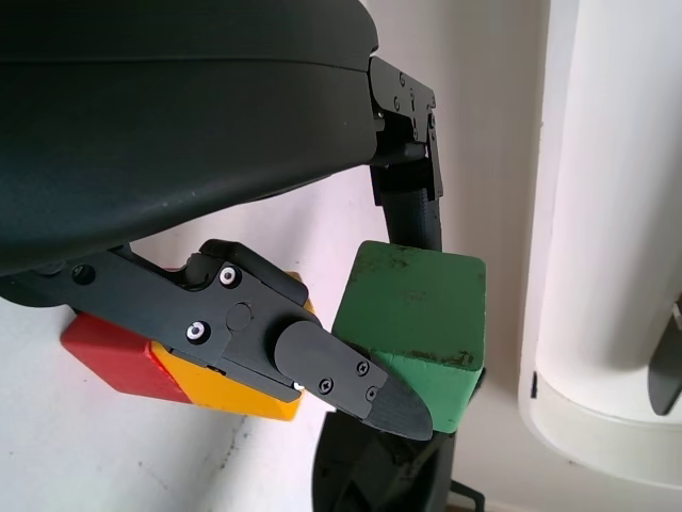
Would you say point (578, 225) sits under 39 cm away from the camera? no
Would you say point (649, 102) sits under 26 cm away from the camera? no
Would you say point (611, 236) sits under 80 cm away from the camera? yes
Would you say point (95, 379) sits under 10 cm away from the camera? no
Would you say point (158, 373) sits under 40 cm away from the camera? yes
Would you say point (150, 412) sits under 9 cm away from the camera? no
